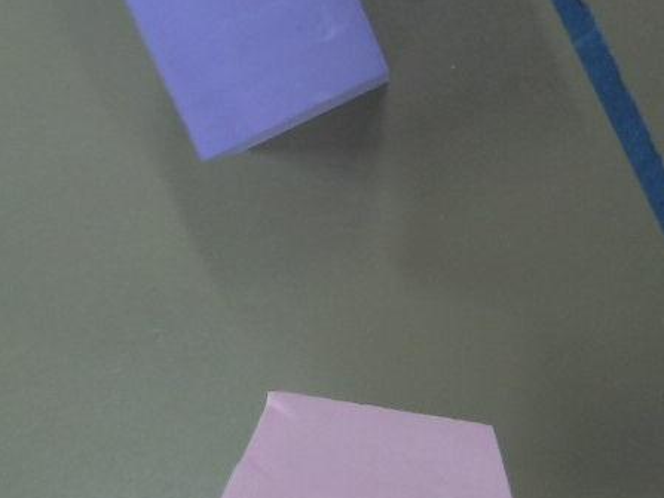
the spot at 83,70 depth estimate (inches):
11
direct distance the spot at 630,165–the spot at 83,70 (inches):
9
3D dist the spot at 391,195 to the spot at 55,60 (inches):
6
depth at the spot at 464,198 (inches):
11
the spot at 55,60 z distance from camera (inches):
11
distance from the spot at 464,198 to the spot at 572,419 (inches):
4
